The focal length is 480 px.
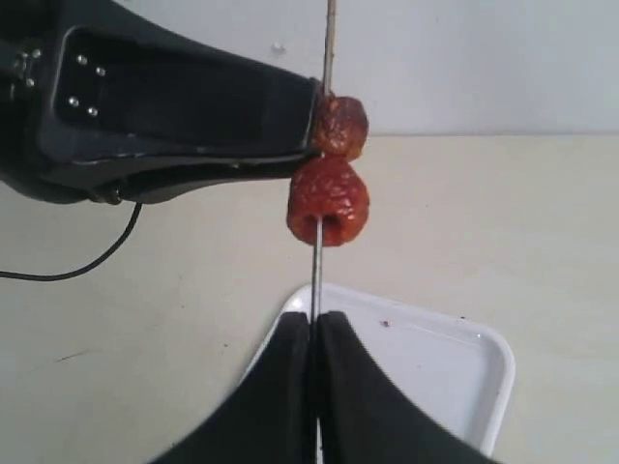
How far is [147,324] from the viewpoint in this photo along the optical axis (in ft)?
1.66

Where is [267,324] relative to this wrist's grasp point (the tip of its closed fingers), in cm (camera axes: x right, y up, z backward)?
(-3.8, -6.7, -31.3)

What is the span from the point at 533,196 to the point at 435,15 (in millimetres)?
168

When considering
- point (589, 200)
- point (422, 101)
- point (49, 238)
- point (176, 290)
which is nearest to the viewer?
point (589, 200)

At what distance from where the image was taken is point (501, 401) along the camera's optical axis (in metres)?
0.30

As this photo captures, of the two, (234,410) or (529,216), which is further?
(529,216)

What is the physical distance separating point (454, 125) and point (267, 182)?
0.743 ft

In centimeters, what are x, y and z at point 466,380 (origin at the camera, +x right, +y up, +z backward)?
(10.6, -11.1, -32.1)

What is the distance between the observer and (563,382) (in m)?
0.30

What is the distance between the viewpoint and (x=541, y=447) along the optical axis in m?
0.28

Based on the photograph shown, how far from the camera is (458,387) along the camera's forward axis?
32.1 centimetres

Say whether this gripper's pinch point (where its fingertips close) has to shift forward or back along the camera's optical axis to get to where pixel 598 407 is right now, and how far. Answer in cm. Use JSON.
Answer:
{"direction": "forward", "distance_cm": 16.0}

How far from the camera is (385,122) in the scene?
523 millimetres

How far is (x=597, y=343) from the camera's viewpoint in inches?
11.92

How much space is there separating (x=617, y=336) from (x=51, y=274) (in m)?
0.66

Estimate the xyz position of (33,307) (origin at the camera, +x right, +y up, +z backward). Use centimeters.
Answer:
(-35.9, -12.3, -62.9)

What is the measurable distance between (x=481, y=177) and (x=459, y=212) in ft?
0.14

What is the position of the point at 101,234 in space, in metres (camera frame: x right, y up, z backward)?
(-0.292, -0.029, -0.678)

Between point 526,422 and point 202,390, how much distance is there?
0.849ft

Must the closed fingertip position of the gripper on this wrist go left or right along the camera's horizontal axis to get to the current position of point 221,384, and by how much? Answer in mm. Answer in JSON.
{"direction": "left", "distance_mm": 75}

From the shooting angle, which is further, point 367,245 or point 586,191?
point 367,245

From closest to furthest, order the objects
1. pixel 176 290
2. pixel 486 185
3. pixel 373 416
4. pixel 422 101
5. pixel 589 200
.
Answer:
pixel 373 416 < pixel 589 200 < pixel 486 185 < pixel 422 101 < pixel 176 290

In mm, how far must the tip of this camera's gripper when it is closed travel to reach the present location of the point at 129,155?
71

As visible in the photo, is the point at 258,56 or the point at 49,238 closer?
the point at 258,56

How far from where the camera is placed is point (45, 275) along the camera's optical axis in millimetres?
670

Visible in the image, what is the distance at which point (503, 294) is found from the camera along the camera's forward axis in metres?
0.35

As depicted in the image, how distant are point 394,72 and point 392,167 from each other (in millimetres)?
97
